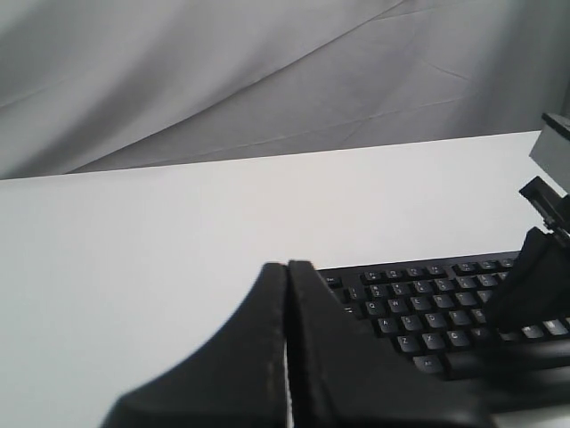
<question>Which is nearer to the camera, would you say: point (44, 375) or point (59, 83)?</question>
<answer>point (44, 375)</answer>
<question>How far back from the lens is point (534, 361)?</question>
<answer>12.6 inches</answer>
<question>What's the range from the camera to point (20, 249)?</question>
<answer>19.1 inches</answer>
